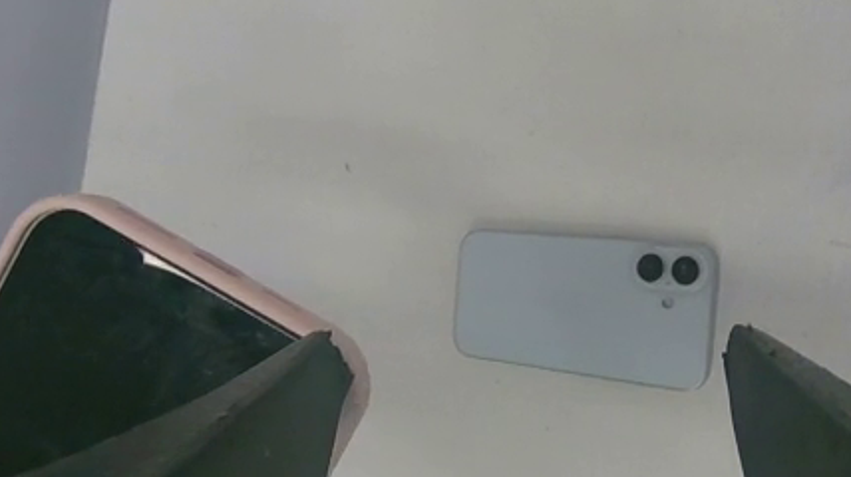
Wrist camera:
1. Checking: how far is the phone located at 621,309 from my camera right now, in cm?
38.5 cm.
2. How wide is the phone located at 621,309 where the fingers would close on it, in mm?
69 mm.
